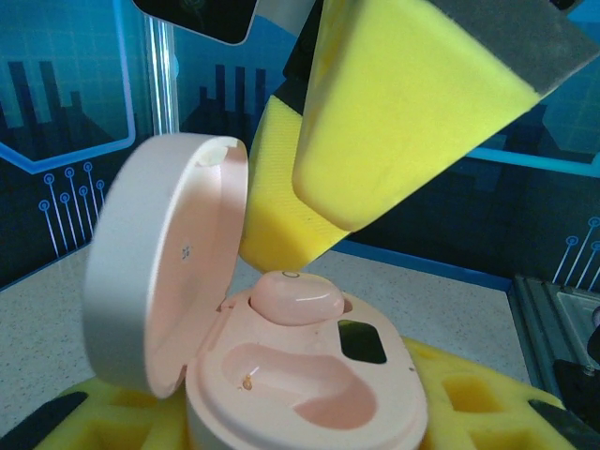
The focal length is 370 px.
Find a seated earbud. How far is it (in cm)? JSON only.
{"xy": [288, 299], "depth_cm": 7.5}
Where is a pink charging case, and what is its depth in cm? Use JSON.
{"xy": [334, 383], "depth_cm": 6.0}
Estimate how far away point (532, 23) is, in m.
0.062
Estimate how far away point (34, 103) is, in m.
0.525
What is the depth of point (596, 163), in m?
0.544
